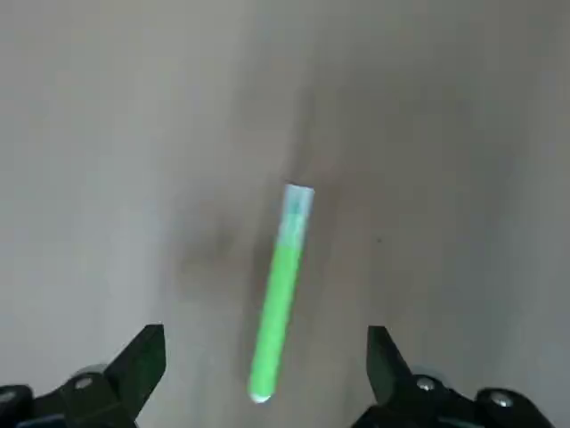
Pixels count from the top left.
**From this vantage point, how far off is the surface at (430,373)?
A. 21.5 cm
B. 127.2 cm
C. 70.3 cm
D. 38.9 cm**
A

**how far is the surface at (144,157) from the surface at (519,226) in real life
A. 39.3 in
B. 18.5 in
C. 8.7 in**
C

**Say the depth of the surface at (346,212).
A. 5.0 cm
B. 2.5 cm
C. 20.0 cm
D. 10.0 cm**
C

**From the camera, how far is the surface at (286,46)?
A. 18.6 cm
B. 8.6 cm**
A

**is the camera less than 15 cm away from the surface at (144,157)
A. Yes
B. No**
B

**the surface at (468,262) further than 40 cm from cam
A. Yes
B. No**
B

